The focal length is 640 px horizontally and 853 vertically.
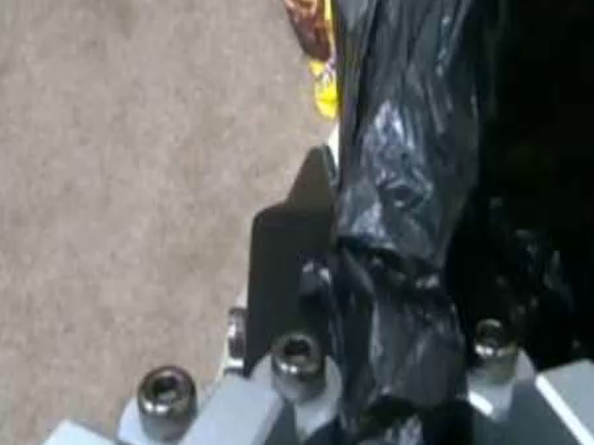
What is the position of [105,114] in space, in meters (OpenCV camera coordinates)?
(-0.164, -0.070, 0.536)

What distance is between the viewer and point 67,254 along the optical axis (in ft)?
1.589

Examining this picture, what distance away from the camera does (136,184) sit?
1.647 ft

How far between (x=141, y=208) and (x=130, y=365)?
0.096 meters

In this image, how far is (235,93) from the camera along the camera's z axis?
529 millimetres

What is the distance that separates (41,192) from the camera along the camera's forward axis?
1.671 feet

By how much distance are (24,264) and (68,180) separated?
62 millimetres

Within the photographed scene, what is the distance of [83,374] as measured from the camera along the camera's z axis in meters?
0.446

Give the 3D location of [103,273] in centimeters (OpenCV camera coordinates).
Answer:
(-14.6, 2.8, 47.5)

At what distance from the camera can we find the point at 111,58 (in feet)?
1.843

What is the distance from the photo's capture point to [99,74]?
55.6 cm

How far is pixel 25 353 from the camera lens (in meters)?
0.456

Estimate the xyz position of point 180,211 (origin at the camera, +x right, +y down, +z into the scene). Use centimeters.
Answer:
(-9.0, -0.7, 48.5)

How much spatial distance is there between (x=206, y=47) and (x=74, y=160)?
0.442 ft

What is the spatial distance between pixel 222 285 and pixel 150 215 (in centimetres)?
7.7

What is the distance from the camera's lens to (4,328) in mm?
465
